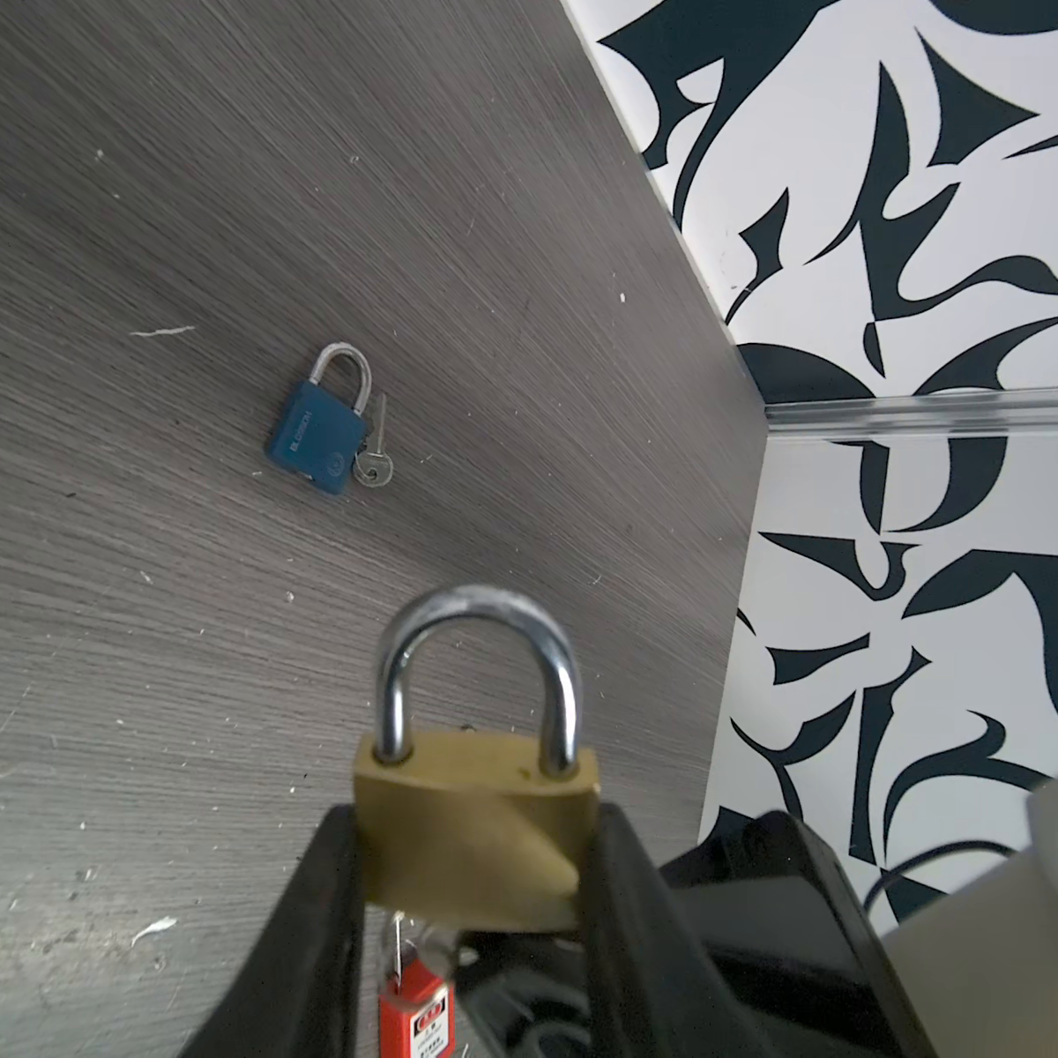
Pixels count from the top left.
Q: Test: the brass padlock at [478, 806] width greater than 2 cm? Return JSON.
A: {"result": true}
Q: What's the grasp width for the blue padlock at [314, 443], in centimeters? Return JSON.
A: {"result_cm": 3.7}
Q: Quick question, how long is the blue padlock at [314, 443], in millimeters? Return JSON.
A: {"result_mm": 63}
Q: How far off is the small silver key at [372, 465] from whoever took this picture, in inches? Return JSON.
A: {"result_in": 11.4}
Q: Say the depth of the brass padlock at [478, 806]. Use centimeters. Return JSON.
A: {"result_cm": 8.2}
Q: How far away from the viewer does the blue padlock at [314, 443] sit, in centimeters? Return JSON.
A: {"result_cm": 25.5}
